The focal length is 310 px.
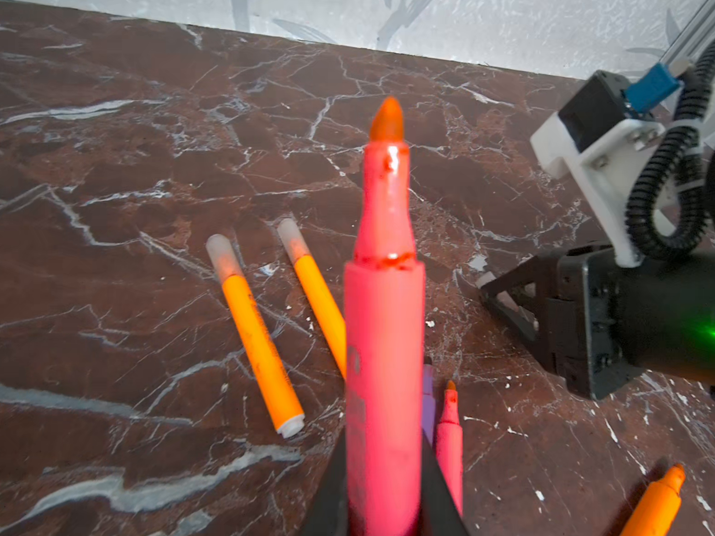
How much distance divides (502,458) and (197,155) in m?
0.32

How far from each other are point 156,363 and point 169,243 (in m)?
0.08

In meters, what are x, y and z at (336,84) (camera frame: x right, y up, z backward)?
(-0.024, 0.213, -0.389)

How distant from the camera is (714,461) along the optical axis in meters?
0.19

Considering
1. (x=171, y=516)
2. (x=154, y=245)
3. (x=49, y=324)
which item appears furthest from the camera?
(x=154, y=245)

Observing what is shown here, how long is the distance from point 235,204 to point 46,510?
7.47 inches

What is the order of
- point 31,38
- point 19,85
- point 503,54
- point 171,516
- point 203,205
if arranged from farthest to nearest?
point 503,54 → point 31,38 → point 19,85 → point 203,205 → point 171,516

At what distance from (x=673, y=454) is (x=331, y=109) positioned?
16.33 inches

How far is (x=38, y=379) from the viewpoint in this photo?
0.18 metres

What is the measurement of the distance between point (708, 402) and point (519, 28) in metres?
0.56

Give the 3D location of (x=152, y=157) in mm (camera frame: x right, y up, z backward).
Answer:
(-169, 86, -276)

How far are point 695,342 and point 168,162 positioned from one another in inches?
13.96

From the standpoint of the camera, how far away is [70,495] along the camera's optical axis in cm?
15.3

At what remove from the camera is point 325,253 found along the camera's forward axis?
0.25 meters

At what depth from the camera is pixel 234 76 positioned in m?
0.36

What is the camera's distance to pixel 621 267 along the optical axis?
14.1 centimetres

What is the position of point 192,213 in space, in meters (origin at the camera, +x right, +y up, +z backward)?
(-0.125, 0.039, -0.251)

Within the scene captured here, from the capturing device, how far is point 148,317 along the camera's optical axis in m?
0.20

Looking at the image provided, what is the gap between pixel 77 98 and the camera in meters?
0.30

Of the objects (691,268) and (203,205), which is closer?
(691,268)

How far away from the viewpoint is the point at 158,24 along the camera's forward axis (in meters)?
0.40

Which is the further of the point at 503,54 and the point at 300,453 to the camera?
the point at 503,54

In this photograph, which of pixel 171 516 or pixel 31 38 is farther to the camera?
pixel 31 38
